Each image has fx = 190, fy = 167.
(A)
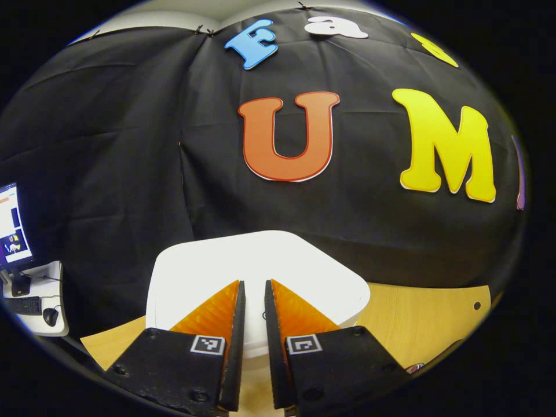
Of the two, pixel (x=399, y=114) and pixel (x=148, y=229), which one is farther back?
Probably pixel (x=148, y=229).
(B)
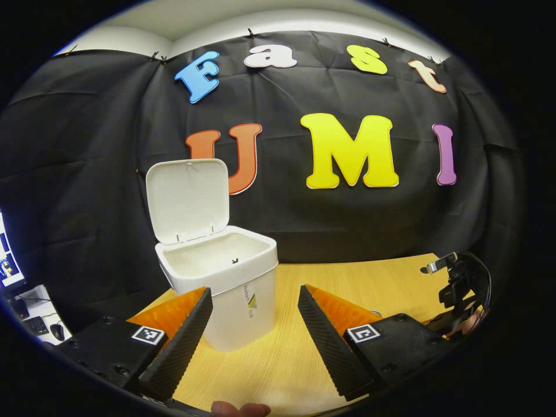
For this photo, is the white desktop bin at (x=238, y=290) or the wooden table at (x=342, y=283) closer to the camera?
Going with the white desktop bin.
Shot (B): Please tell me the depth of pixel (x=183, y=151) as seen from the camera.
It's about 0.64 metres away.
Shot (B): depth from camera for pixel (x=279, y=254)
It's about 0.68 metres away.
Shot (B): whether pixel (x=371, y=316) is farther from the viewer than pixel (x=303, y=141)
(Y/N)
N
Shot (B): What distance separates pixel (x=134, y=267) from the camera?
Maybe 0.62 metres.
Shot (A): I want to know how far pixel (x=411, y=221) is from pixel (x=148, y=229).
Just about 0.86 metres.
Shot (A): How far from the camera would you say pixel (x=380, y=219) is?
I'd say 0.40 metres.
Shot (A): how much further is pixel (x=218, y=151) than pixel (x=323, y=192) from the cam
It's 0.10 metres farther away.
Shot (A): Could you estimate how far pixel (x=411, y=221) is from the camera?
Looks like 0.36 metres.
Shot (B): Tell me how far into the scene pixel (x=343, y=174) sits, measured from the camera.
Estimated at 0.57 metres.
